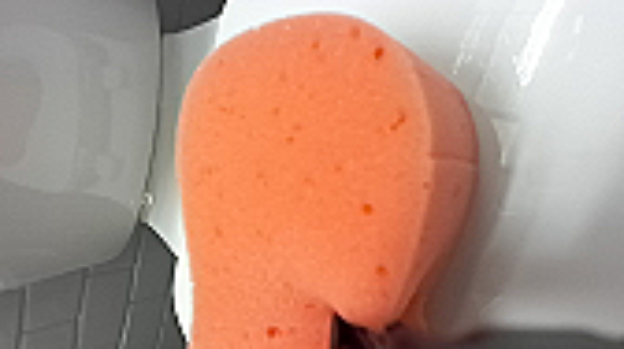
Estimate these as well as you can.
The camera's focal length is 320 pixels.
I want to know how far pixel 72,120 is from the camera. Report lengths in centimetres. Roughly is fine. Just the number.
28
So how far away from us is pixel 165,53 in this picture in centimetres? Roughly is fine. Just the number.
33
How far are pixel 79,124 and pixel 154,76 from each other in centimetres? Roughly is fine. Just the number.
8
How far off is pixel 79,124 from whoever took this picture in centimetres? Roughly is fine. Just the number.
29
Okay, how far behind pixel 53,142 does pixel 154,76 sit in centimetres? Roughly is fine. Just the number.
5
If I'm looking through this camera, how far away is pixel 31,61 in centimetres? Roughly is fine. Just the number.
25
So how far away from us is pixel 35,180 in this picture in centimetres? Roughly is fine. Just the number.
28
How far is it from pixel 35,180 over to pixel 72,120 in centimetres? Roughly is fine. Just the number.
6
